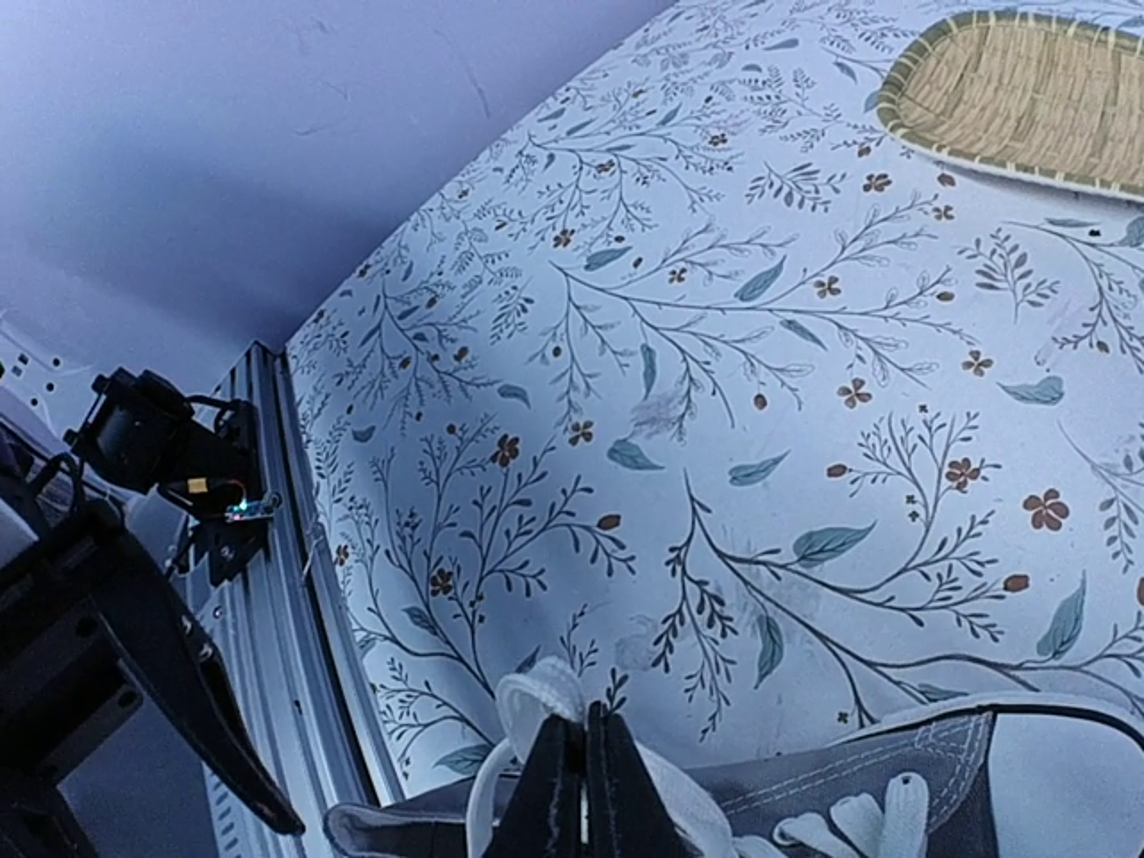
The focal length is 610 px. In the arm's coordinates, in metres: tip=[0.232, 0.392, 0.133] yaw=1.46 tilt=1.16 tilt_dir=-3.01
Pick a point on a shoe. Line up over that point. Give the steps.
Shoe: at (1014, 776)
Going straight down, the gripper lands at: (719, 761)
Gap right in the image: about 0.077 m
Gap up in the image: about -0.023 m
Image right, in the arm's axes = (cos(yaw), sin(yaw)) = (cos(1.46), sin(1.46)) = (0.111, 0.994)
Image up, in the arm's axes = (-sin(yaw), cos(yaw)) = (-0.994, 0.111)
Move = gap right * image right + gap up * image up = 0.077 * (0.111, 0.994) + (-0.023) * (-0.994, 0.111) = (0.031, 0.074) m
New position = tip + move = (0.232, 0.392) + (0.031, 0.074) = (0.263, 0.466) m
Distance to move = sqrt(0.031^2 + 0.074^2) = 0.080 m
Lined up before moving (within 0.02 m)? 0.080 >= 0.02, so no
